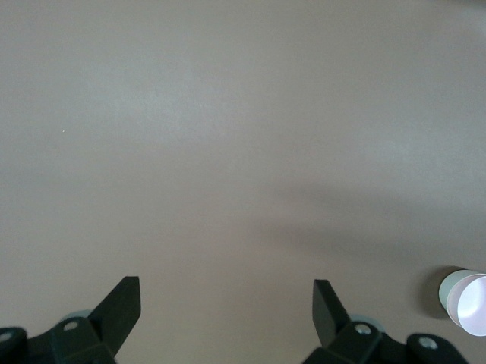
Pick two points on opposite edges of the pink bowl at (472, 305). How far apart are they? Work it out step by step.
Physical span ≈ 10.8 cm
Edges: (462, 270), (462, 327)
Span in pixels = 327 - 270 = 57 px
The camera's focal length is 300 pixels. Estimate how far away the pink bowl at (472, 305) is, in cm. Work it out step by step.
Depth = focal length · physical span / span in pixels = 300 · 10.8 / 57 = 56.8 cm
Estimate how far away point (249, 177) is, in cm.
59.4
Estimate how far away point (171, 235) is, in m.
0.61
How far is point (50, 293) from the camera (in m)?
0.64
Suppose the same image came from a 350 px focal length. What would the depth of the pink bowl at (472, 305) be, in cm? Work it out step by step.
Depth = focal length · physical span / span in pixels = 350 · 10.8 / 57 = 66.3 cm
